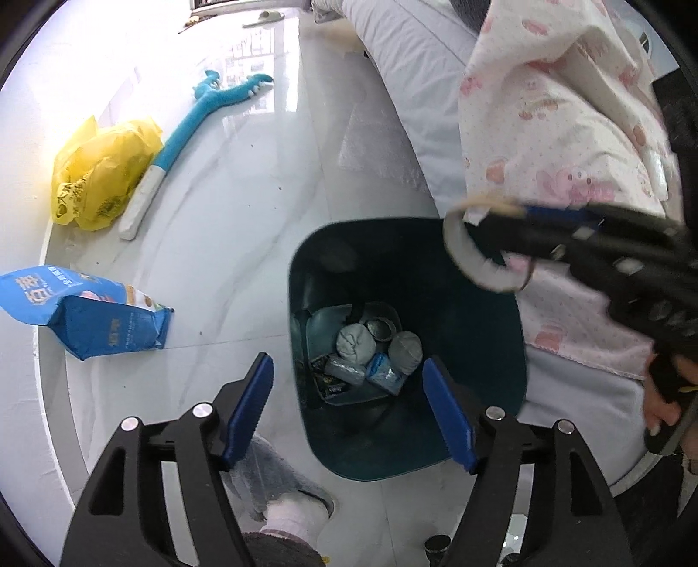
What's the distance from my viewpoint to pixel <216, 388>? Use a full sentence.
Seen from the camera, pixel <216, 388> lies at a depth of 41.7 cm.

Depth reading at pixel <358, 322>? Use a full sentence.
From where the picture was taken, pixel <358, 322> is about 48.5 cm away.

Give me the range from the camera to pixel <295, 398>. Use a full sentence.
Pixel <295, 398> lies at roughly 43.9 cm from the camera.

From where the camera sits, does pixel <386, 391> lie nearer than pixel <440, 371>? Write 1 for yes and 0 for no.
0

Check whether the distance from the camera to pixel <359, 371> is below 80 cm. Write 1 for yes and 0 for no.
1

